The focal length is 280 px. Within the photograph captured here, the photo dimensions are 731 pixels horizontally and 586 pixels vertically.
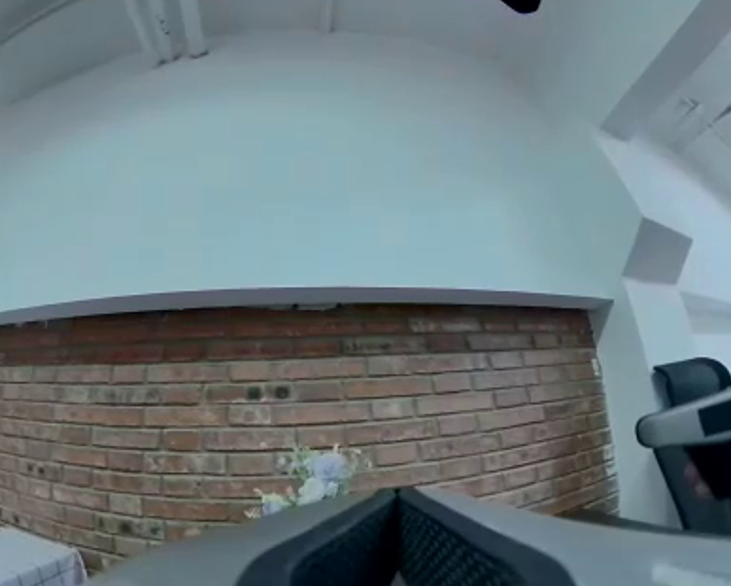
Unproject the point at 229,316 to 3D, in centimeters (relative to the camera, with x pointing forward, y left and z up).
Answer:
(72.8, 36.5, -5.6)

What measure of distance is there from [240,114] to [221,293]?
0.68 metres

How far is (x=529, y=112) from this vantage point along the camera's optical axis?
1178 mm

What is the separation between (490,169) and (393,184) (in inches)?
14.64

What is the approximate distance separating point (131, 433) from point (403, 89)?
4.869ft

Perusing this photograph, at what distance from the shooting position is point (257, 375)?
67.2cm

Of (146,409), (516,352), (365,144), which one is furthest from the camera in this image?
(365,144)

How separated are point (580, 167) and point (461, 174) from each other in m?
0.53

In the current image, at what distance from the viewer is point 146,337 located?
0.68 metres

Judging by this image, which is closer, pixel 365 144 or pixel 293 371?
pixel 293 371

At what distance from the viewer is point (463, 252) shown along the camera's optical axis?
0.74 meters

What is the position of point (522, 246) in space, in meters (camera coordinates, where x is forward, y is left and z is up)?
(0.781, -0.460, 0.149)

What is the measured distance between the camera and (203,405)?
2.045 ft

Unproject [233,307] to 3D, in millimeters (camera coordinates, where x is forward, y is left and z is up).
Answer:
(741, 358, -32)

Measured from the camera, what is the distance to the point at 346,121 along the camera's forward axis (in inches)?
36.24

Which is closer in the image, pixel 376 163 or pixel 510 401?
pixel 510 401

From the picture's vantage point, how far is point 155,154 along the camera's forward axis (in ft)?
2.60

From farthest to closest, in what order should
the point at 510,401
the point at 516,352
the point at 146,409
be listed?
the point at 516,352 > the point at 510,401 > the point at 146,409

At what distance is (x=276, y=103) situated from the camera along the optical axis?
0.94 meters

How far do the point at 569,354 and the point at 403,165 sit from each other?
2.667ft

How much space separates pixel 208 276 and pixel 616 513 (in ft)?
4.66

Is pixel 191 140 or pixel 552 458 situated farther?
pixel 191 140

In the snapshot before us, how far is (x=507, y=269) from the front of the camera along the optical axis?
2.417ft
